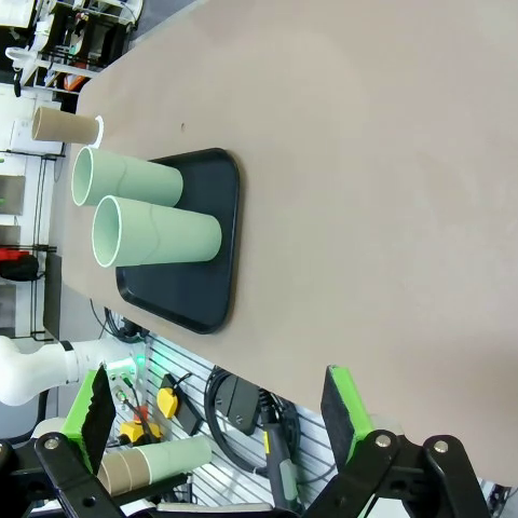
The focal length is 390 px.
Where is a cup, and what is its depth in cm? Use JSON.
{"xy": [135, 232], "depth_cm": 44.1}
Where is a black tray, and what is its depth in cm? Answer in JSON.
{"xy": [188, 294], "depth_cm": 59.9}
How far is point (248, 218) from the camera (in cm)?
49.6
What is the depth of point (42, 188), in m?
3.999
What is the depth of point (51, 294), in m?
4.097
